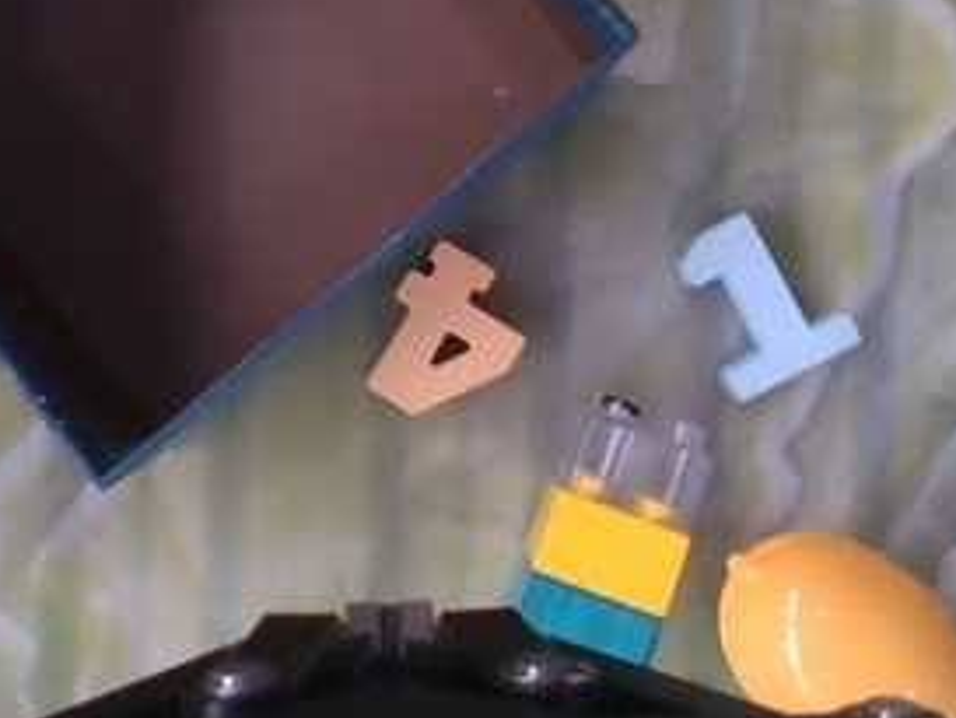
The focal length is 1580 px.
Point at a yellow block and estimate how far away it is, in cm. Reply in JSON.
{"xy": [600, 548], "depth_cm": 35.6}
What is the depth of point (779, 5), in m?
0.39
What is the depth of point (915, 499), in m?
0.39
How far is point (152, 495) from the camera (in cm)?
39.0
